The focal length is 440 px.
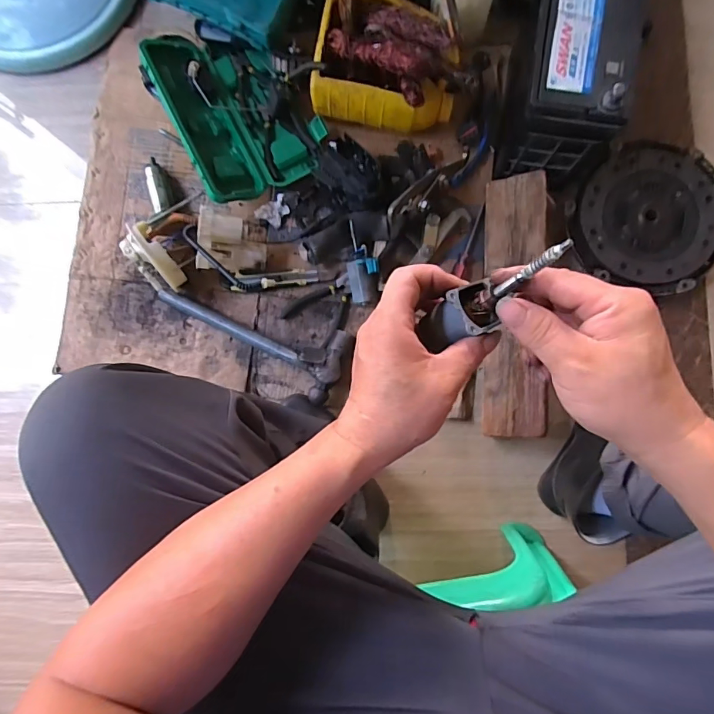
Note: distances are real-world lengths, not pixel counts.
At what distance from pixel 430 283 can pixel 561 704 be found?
13.10 inches

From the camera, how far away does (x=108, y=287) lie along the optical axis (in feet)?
2.50

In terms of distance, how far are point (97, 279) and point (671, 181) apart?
95.6cm

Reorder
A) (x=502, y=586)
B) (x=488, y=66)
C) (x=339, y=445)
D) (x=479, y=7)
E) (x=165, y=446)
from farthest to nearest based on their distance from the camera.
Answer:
(x=488, y=66) > (x=479, y=7) > (x=502, y=586) > (x=165, y=446) > (x=339, y=445)

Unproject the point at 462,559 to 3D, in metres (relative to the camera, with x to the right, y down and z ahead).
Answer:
(0.167, 0.318, 0.700)

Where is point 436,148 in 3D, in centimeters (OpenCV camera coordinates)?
(13.5, -35.3, 75.2)

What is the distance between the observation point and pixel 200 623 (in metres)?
0.26

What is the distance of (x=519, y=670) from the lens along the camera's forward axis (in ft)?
1.14

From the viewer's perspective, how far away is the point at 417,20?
2.122 feet

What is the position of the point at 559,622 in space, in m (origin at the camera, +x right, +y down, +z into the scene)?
(0.167, 0.219, 0.366)

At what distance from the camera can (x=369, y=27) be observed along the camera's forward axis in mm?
677

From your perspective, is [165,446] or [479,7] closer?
[165,446]

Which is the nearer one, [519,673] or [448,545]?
[519,673]

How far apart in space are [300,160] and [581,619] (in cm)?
72.2

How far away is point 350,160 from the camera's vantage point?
2.285ft

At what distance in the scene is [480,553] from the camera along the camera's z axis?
69.7 cm

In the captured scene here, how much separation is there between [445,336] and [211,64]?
2.392 feet

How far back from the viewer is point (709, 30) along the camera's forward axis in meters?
0.78

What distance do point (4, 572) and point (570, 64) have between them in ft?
3.89

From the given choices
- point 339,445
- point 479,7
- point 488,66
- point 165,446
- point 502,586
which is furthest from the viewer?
point 488,66

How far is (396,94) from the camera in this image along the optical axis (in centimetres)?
66.3

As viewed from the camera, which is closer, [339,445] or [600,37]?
[339,445]

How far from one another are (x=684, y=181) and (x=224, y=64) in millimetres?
779
